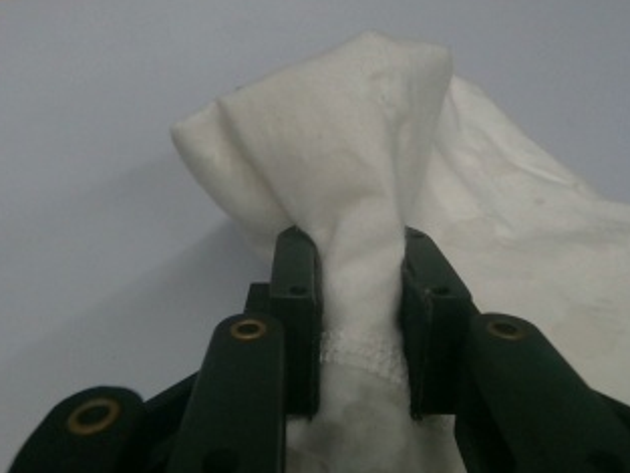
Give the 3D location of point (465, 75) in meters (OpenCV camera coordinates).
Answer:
(0.073, -0.078, 0.211)

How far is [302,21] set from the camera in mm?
223

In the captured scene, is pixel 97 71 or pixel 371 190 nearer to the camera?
pixel 371 190

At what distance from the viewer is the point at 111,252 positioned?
14.6 centimetres

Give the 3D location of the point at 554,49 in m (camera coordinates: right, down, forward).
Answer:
(0.126, -0.098, 0.230)

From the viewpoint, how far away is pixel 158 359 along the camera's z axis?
5.12 inches

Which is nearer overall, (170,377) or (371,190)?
(371,190)

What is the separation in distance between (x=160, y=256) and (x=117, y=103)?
0.257 feet

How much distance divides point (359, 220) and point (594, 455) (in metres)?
0.05

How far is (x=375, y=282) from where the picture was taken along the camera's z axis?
0.09 m

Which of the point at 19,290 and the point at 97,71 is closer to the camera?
the point at 19,290

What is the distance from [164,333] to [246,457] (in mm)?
95

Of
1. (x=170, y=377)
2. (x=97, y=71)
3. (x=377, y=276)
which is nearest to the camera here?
(x=377, y=276)

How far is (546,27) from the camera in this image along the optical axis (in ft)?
0.79

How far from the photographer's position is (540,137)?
194 millimetres

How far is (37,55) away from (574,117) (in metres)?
0.25

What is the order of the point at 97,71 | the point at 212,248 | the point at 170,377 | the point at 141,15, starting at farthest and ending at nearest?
the point at 141,15, the point at 97,71, the point at 212,248, the point at 170,377

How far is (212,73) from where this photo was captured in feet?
0.64

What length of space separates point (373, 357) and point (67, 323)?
0.10 meters

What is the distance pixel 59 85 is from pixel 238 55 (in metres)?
0.08

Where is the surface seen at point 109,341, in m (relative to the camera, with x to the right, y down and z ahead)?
(-0.063, 0.032, 0.131)

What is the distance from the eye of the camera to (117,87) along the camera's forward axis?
0.19 metres

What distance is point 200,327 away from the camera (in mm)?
136
